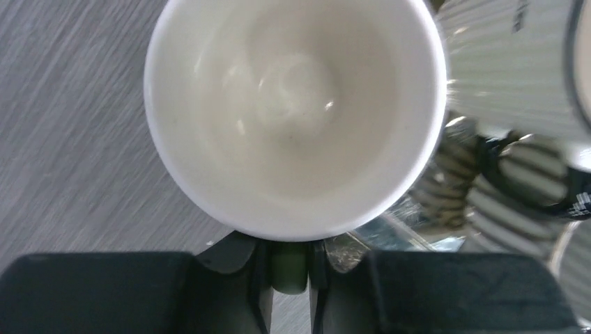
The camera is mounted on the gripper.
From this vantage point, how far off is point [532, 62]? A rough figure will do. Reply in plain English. About 4 inches.
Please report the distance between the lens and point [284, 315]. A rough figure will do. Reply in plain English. That's 9 inches.
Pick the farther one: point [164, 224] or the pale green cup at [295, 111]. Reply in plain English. Point [164, 224] is further.
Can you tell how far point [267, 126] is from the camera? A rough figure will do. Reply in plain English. Close to 5 inches.
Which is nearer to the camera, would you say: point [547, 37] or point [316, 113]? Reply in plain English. Point [547, 37], it seems.
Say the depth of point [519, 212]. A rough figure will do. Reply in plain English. 6 inches.
